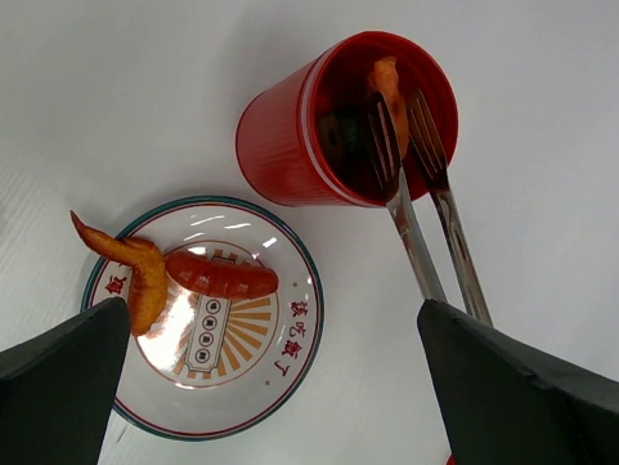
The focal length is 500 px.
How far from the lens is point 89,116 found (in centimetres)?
37.9

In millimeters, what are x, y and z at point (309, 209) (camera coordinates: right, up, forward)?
(0, 21, 456)

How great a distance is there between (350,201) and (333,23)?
223mm

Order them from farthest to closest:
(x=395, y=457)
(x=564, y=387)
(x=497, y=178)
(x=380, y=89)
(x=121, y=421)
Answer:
(x=497, y=178) > (x=395, y=457) > (x=121, y=421) > (x=380, y=89) > (x=564, y=387)

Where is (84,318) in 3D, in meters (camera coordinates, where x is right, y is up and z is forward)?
(-0.055, -0.021, 0.118)

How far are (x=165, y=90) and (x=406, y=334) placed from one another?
320mm

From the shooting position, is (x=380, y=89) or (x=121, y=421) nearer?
(x=380, y=89)

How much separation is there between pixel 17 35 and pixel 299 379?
1.146 feet

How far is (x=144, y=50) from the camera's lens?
1.292 feet

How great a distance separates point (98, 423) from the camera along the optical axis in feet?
0.40

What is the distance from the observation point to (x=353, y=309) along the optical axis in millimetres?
479

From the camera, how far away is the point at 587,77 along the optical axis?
0.59m

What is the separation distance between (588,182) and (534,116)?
0.11m

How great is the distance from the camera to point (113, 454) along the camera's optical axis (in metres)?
0.40

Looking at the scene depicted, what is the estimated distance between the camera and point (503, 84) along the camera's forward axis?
54.2cm

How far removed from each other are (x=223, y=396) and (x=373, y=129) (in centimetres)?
25.6

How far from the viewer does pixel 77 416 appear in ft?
0.35

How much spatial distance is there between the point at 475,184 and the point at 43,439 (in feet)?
1.65

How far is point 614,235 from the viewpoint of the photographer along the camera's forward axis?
2.033ft

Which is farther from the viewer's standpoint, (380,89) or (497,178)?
(497,178)

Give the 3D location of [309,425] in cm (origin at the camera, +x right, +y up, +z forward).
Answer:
(0.0, -18.1, 46.5)

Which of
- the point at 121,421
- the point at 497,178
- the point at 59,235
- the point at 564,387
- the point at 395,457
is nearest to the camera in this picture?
the point at 564,387
